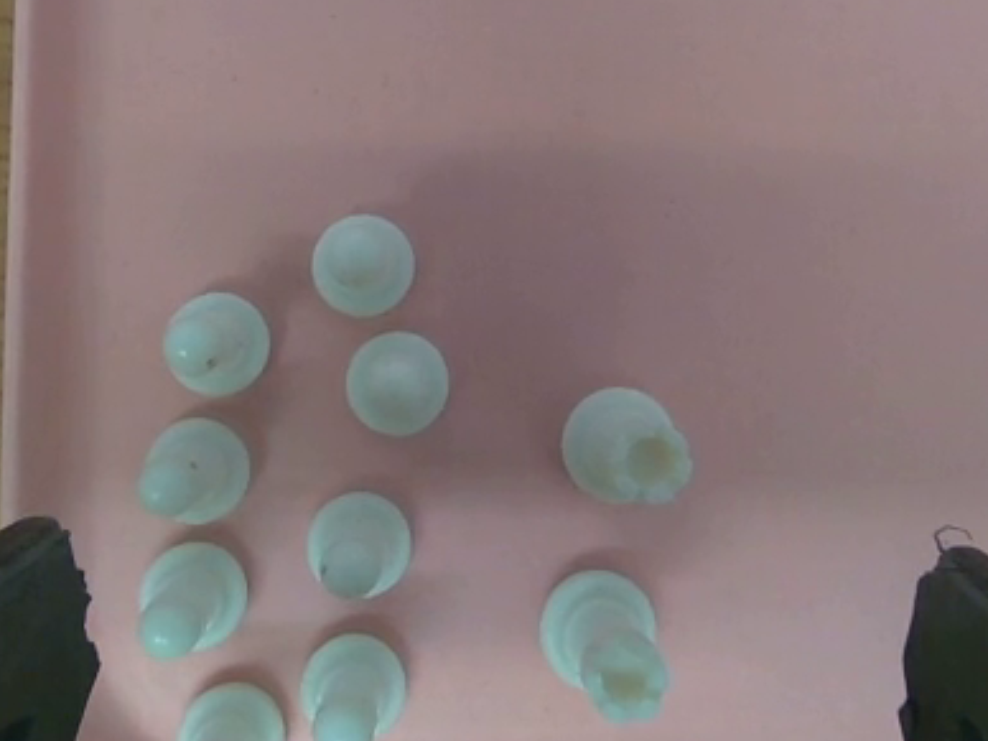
Question: how do i move the hand so it points straight at the pink tray seen at (793, 16), left/right and up/down
Reply in plain English.
Answer: In the wrist camera view, aligning the jaws with the pink tray seen at (793, 16) takes a move of 0.048 m to the right and 0.033 m up.

Question: What's the sideways correction so the jaws line up with the white pawn seen at (194, 586)? Reply in plain English.
Answer: Measured sideways from the fingers, the position of the white pawn seen at (194, 586) is 0.045 m to the left.

Question: What is the projected distance from the fingertips to the pink tray seen at (793, 16) along the approach direction? Reply in plain English.
Answer: Ignoring sideways offset, the pink tray seen at (793, 16) is ahead of the fingertips along the gripper's axis by 0.098 m.

Question: Determine if the end effector, advanced 0.02 m along its pointing direction, would still be short of the white pawn seen at (194, 586).
Answer: Yes

